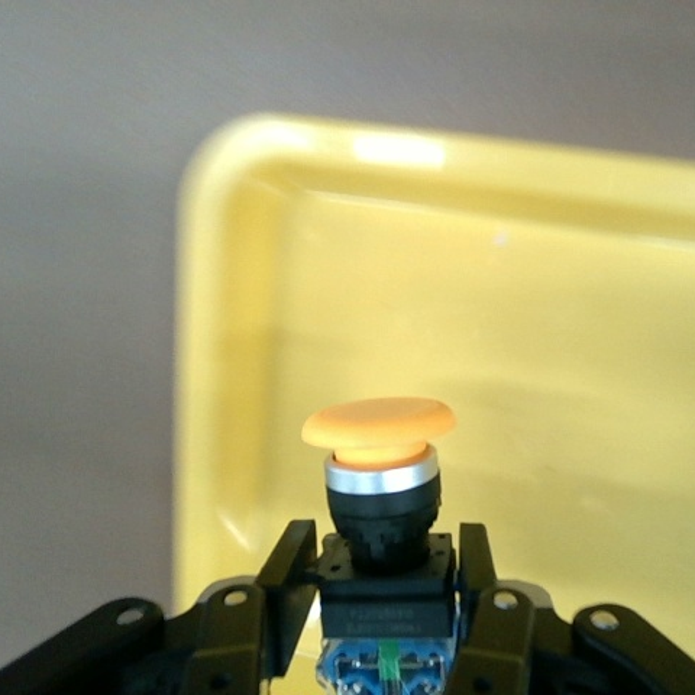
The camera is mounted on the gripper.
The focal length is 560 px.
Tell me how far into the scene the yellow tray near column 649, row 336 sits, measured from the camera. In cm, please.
Approx. 21.2cm.

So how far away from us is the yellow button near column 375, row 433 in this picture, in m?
Approx. 0.141m.

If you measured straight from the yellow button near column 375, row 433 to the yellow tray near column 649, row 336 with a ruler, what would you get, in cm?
Approx. 12.3cm.

